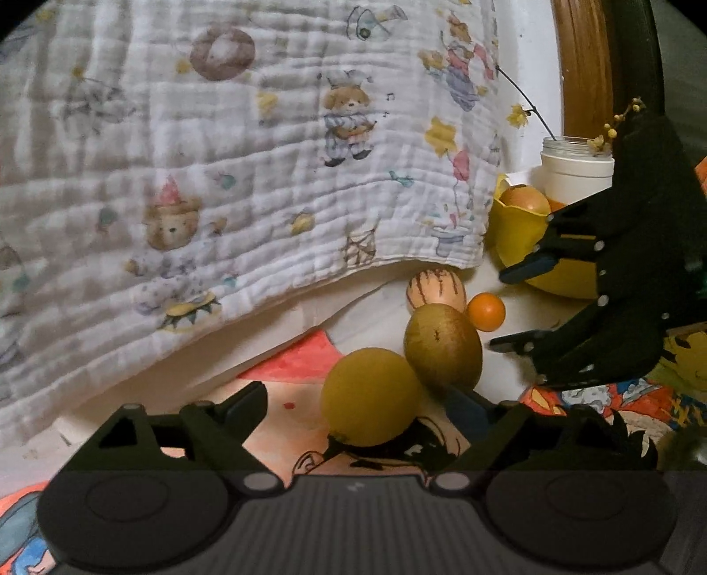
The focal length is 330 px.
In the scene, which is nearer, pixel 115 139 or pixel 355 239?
pixel 115 139

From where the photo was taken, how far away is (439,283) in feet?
0.87

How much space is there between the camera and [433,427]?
194mm

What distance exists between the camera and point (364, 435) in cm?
16.6

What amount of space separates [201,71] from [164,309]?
119 millimetres

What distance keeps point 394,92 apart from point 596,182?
0.698ft

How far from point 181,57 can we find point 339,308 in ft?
0.68

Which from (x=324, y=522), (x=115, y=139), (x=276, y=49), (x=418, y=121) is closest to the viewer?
(x=324, y=522)

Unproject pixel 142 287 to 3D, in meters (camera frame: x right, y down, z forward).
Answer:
(-0.099, -0.009, 0.127)

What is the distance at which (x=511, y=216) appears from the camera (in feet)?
0.91

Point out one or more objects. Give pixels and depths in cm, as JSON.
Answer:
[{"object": "small orange fruit", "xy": [486, 312], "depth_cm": 26.6}, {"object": "striped cream fruit", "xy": [435, 288], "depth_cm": 26.3}, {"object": "apple-like fruit", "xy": [526, 199], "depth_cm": 28.3}, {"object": "white printed blanket", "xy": [221, 177], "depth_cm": 14.7}, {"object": "round yellow fruit", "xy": [371, 396], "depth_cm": 17.0}, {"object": "yellow bowl", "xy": [517, 230], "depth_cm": 28.5}]

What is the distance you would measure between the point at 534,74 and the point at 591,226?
0.35m

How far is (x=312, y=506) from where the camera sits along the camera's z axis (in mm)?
49

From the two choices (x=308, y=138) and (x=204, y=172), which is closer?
(x=204, y=172)

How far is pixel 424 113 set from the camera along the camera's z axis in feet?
0.67

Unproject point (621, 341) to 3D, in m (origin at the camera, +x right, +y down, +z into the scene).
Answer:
(0.144, 0.019, 0.134)

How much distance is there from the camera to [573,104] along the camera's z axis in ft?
1.04

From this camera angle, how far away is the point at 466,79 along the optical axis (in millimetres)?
207
